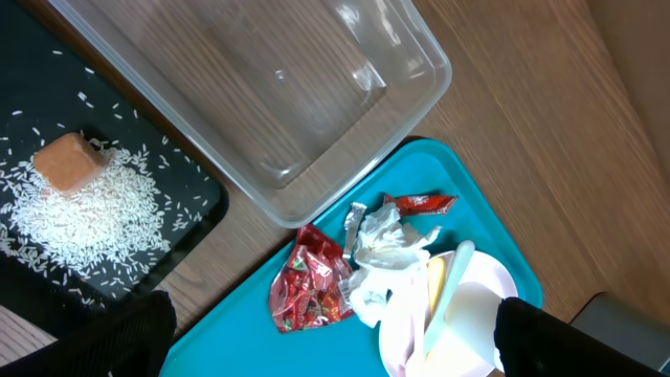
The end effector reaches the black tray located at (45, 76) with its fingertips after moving 24 cm to the left, 3 cm up and 22 cm forward.
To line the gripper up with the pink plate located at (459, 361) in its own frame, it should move 15 cm to the right and 31 cm down.
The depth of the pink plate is 42 cm.
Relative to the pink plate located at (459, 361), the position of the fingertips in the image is higher.
